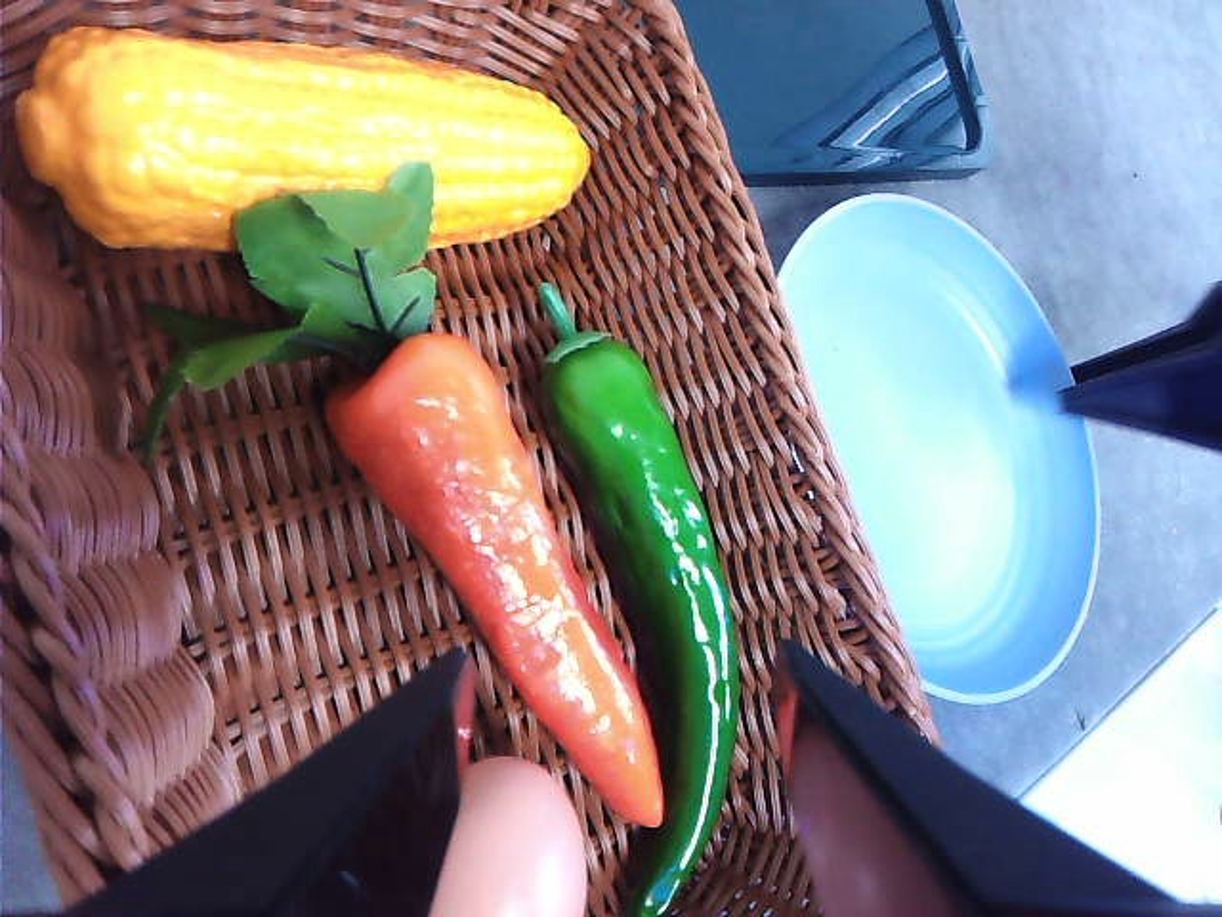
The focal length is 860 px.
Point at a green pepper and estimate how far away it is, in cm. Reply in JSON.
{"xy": [659, 575], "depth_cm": 24.1}
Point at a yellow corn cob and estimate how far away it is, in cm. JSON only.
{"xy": [289, 144], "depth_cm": 18.3}
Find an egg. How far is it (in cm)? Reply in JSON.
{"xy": [512, 849], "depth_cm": 18.6}
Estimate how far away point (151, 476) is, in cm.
19.8
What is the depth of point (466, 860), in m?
0.18
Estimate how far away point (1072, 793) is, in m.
0.38
